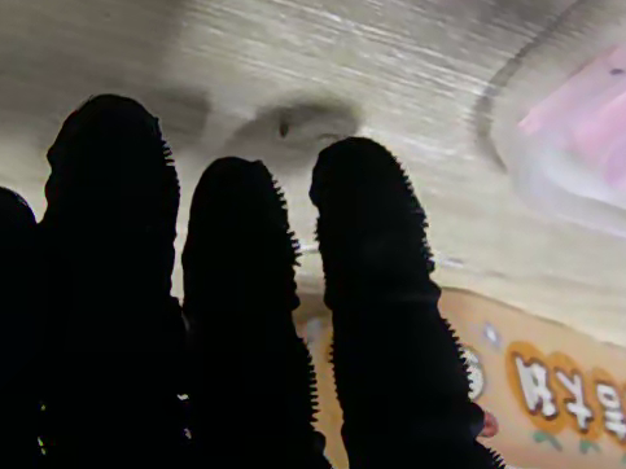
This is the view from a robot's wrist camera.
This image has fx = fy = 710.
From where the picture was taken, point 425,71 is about 13 centimetres away.
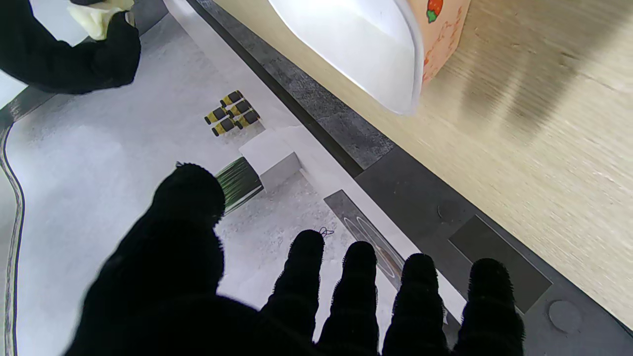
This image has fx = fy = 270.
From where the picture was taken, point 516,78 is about 17 centimetres away.
